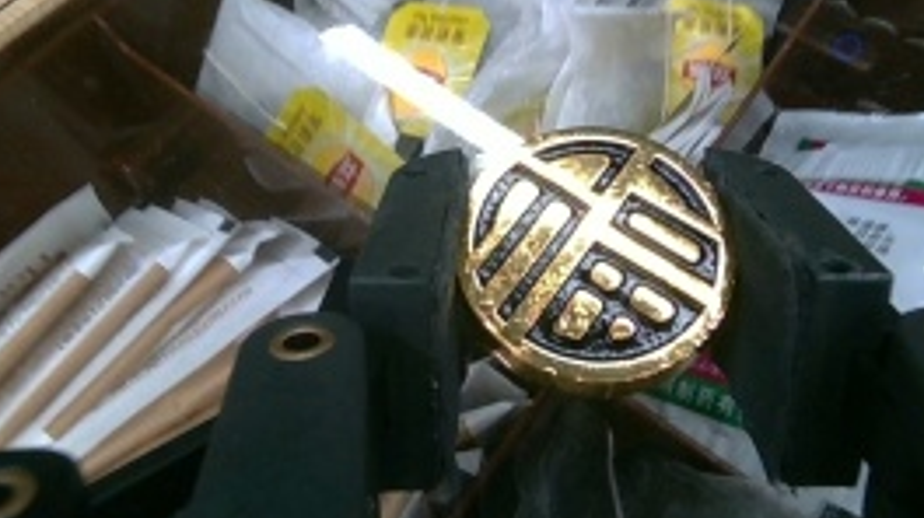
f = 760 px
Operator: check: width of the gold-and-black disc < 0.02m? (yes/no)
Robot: no
